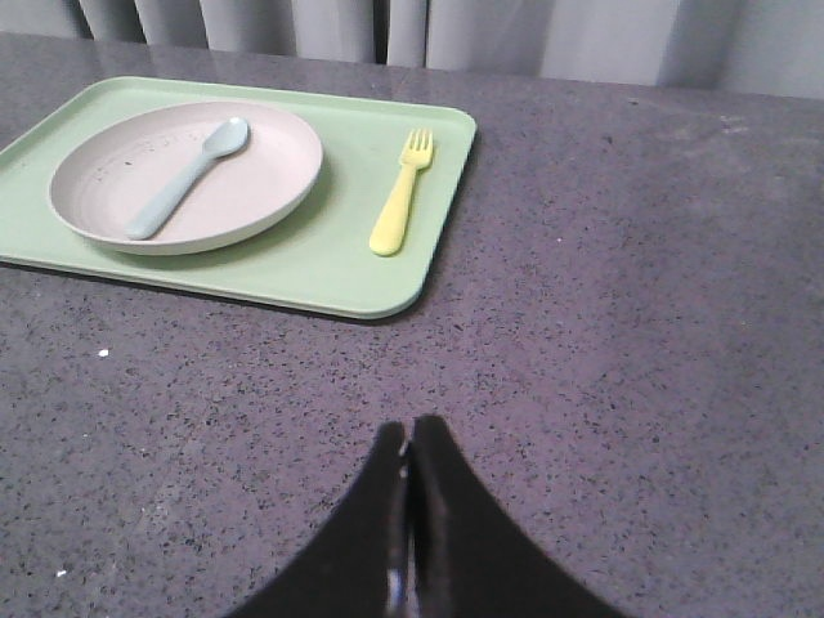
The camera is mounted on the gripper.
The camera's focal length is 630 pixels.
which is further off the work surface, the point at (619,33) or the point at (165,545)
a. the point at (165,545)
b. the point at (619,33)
b
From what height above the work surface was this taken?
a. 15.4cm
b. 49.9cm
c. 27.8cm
c
